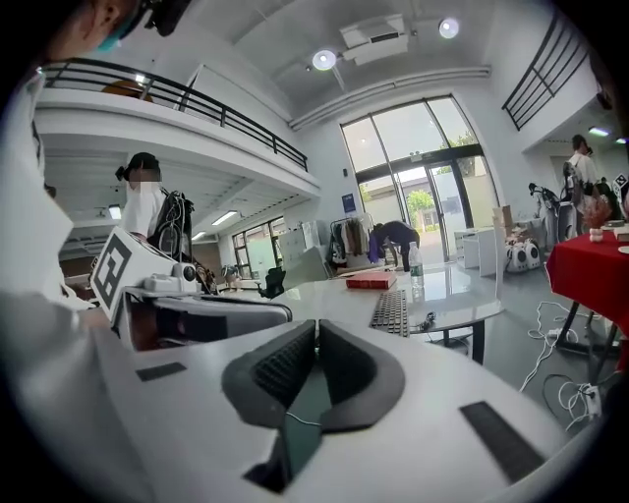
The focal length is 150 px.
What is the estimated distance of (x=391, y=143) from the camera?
124.39 inches

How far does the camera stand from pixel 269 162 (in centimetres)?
245.7

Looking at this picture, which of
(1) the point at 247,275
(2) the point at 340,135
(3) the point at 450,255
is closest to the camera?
(3) the point at 450,255

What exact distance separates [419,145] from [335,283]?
4.164m

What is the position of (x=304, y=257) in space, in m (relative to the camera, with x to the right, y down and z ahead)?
(-0.297, 0.206, 3.776)

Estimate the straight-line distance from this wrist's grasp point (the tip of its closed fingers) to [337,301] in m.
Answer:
0.685

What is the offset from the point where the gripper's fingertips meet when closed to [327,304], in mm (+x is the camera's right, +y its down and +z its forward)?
(69, 227, 629)

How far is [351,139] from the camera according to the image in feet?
11.883

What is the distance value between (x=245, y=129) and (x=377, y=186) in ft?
11.175

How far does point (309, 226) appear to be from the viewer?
3819mm

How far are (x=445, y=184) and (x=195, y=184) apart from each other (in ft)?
17.946

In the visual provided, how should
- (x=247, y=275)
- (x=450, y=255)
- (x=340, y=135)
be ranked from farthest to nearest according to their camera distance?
(x=247, y=275)
(x=340, y=135)
(x=450, y=255)

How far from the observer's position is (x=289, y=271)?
399.0cm

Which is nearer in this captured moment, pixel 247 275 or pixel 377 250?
pixel 377 250

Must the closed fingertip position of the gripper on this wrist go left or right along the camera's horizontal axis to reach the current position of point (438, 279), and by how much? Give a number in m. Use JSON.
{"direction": "right", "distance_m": 0.683}

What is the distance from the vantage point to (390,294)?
627 mm

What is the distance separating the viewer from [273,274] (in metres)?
3.245

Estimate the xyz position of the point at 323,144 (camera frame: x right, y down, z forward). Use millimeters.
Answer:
(235, -3046, 3761)

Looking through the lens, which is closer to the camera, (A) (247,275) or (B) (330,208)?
(B) (330,208)

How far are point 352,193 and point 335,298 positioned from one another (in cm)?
336.0

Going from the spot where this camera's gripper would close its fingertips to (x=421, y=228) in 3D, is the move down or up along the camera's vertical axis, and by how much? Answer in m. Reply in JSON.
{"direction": "up", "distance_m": 0.585}

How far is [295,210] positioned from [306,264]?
5.727ft

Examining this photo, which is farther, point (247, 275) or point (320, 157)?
point (247, 275)

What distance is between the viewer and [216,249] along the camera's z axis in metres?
5.380

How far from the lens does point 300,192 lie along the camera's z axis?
3.401 meters

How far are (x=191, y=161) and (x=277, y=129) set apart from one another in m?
2.708

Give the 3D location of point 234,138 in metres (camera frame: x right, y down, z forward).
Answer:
(-1.223, -1.686, 1.749)
